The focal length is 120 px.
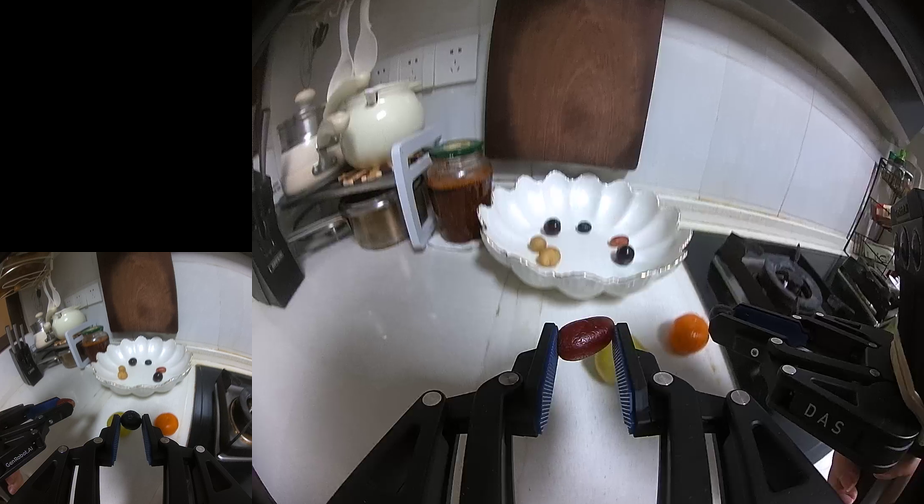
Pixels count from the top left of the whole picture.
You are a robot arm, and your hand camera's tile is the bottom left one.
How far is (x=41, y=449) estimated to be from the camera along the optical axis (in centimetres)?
6.5

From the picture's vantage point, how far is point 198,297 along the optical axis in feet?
0.860

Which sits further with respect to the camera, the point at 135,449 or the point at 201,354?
the point at 201,354

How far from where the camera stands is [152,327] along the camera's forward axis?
0.380m

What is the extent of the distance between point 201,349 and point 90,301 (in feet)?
1.621

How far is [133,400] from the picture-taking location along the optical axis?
28.6 cm

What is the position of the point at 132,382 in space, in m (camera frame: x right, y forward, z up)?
(0.019, 0.329, -0.013)

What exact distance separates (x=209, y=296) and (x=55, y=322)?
56.6 centimetres

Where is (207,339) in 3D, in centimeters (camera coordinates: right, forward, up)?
(28.0, 33.3, 13.8)

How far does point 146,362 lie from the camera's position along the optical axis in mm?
380

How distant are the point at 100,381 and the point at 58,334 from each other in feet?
1.111

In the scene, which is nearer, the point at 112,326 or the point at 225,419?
the point at 225,419

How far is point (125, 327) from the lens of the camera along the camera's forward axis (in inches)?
16.97

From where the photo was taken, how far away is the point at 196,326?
32.7cm

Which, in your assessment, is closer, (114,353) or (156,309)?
(156,309)

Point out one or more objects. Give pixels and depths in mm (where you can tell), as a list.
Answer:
- green apple (124, 431)
- small black round fruit (130, 419): 116 mm
- white scalloped bowl (144, 387): 214 mm
- orange (167, 423): 184 mm
- knife block (25, 363)
- gas hob (249, 409)

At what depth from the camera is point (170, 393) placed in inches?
10.95

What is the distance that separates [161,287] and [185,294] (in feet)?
0.265
